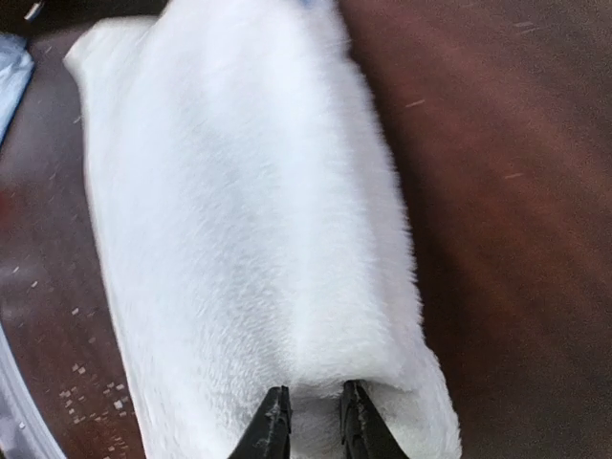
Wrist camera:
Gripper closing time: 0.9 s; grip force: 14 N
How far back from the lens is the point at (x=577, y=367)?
2.8 in
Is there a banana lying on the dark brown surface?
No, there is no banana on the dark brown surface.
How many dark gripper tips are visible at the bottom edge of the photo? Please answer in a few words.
Two gripper tips
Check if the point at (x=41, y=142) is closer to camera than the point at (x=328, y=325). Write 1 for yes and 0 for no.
0
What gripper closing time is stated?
The stated gripper closing time is 0.9 s.
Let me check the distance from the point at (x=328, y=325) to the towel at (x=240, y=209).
1.8 in
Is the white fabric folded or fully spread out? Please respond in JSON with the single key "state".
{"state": "folded"}
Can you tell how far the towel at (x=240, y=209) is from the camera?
4.0 in
